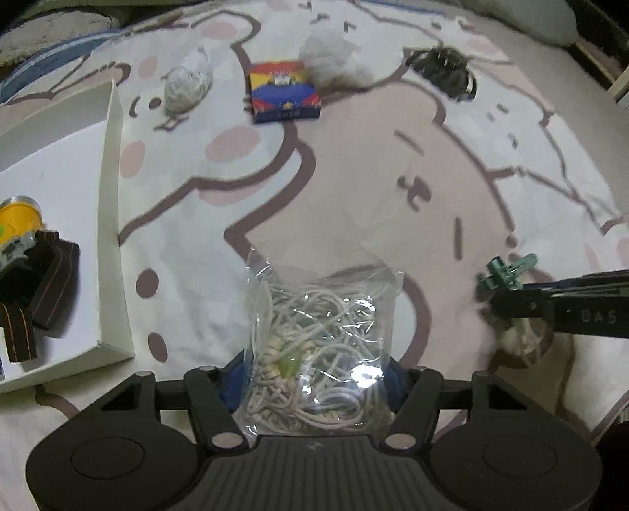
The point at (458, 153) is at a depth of two hundred ten millimetres.
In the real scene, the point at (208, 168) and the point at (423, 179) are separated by one hundred sixty-five millimetres, point to point.
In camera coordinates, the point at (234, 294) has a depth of one hundred seventy-eight millimetres.
